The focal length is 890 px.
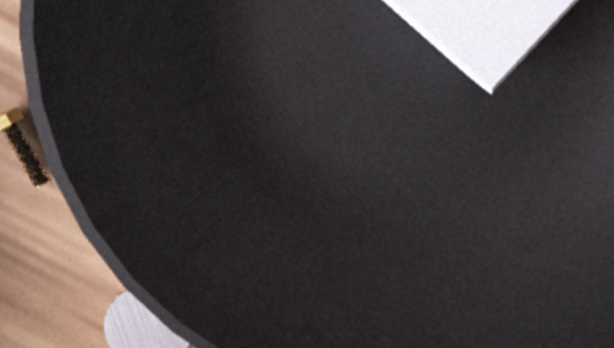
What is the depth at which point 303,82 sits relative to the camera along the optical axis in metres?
0.222

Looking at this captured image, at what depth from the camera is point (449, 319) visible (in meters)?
0.223

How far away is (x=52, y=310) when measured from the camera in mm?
241

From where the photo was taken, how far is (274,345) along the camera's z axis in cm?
21.4

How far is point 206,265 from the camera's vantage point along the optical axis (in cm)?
21.5

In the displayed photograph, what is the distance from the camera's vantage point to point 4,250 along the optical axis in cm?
23.7

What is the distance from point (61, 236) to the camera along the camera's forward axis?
0.236 meters

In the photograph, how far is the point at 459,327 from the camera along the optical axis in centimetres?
22.2

